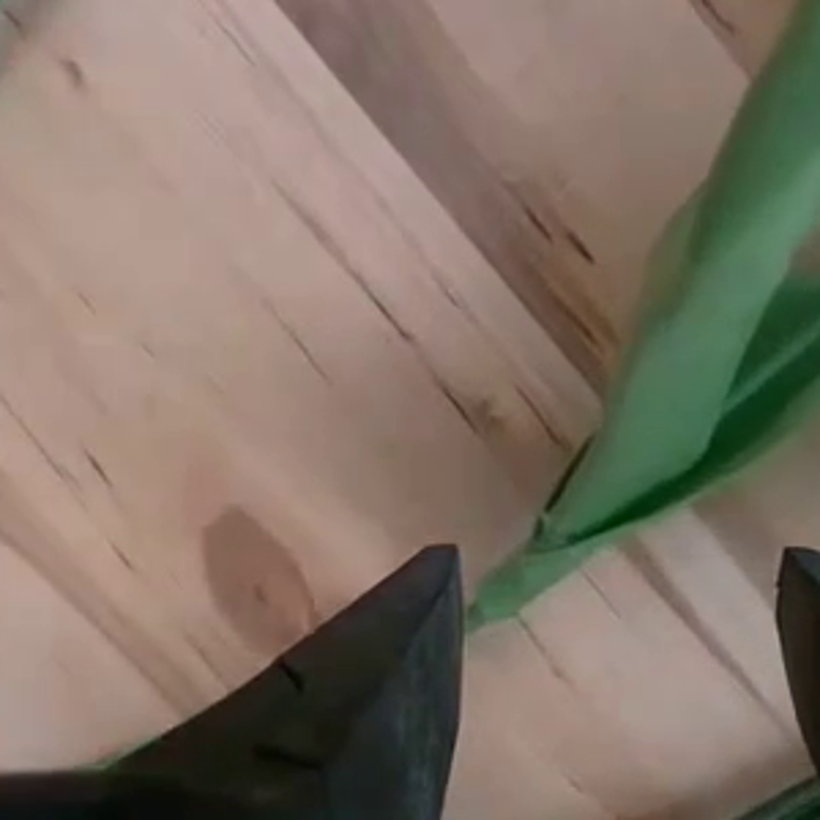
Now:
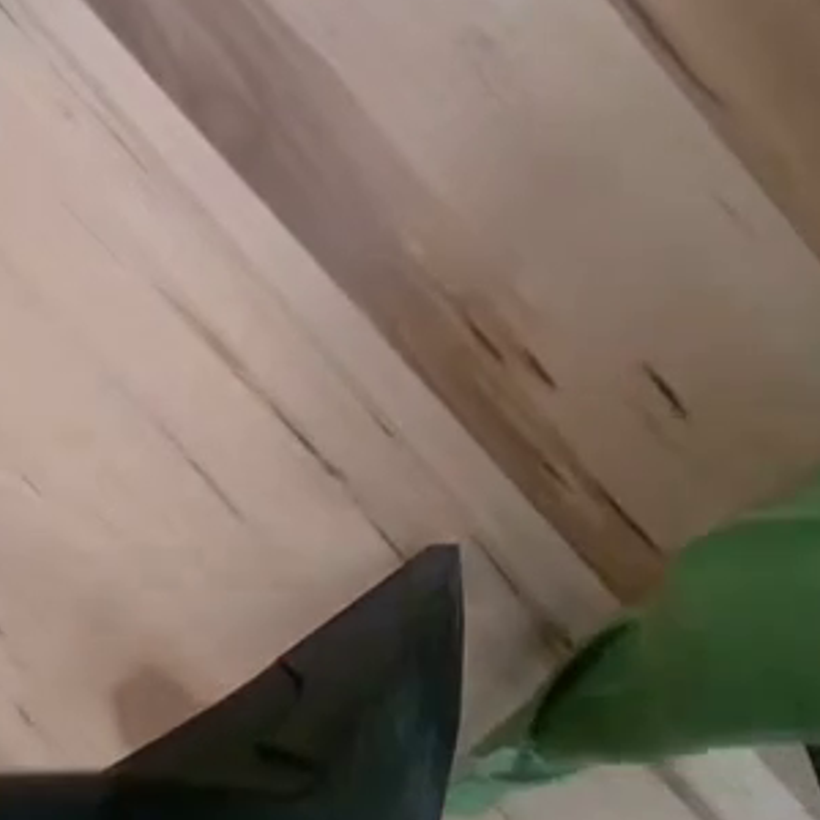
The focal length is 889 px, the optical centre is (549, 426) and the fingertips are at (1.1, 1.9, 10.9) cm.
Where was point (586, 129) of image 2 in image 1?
[629, 52]
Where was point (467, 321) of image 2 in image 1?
[523, 206]
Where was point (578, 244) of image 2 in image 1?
[616, 144]
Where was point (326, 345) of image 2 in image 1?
[407, 228]
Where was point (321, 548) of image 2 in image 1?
[394, 406]
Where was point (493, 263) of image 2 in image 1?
[548, 160]
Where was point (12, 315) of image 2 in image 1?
[141, 199]
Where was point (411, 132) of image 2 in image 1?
[484, 50]
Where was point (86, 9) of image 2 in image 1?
out of view
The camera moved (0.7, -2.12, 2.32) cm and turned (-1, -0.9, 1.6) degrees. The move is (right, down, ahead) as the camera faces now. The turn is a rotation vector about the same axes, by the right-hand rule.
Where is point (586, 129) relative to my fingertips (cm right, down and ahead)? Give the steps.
In image 1: (629, 52)
Lens distortion: small
Corrected for the turn = (629, 52) rotated by (1, 0.9, -1.6) degrees = (633, 31)
Parallax in y = 31 − 129 = -98 px
Pixels from centre = 31 − 426 = -395 px
Depth = (focal length × move down − pixels from centre × move ahead) ÷ parallax = (889 × (-2.12) − (-395) × 2.32) ÷ (-98) = (-1884.68 − (-916.4)) ÷ (-98) = -968.28 ÷ (-98) = 9.9 cm
Right of the camera = (x − centre x) × depth ÷ focal length = (586 − 549) × 9.9 ÷ 889 = 0.4 cm
Down from the camera = (y − centre y) × depth ÷ focal length = (129 − 426) × 9.9 ÷ 889 = -3.3 cm
Offset = (right, down, depth) − fingertips = (0.4, -3.3, 9.9) − (1.1, 1.9, 10.9) = (-0.7, -5.2, -1.0) cm
Between the fingers? no
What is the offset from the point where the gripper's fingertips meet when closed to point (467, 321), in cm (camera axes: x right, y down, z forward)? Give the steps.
In image 1: (523, 206)
Lens distortion: small
Corrected for the turn = (523, 206) rotated by (1, 0.9, -1.6) degrees = (531, 190)
Parallax in y = 190 − 321 = -131 px
Pixels from centre = 190 − 426 = -236 px
Depth = (focal length × move down − pixels from centre × move ahead) ÷ parallax = (889 × (-2.12) − (-236) × 2.32) ÷ (-131) = (-1884.68 − (-547.52)) ÷ (-131) = -1337.16 ÷ (-131) = 10.2 cm
Right of the camera = (x − centre x) × depth ÷ focal length = (467 − 549) × 10.2 ÷ 889 = -0.9 cm
Down from the camera = (y − centre y) × depth ÷ focal length = (321 − 426) × 10.2 ÷ 889 = -1.2 cm
Offset = (right, down, depth) − fingertips = (-0.9, -1.2, 10.2) − (1.1, 1.9, 10.9) = (-2.0, -3.1, -0.7) cm
Between the fingers? no
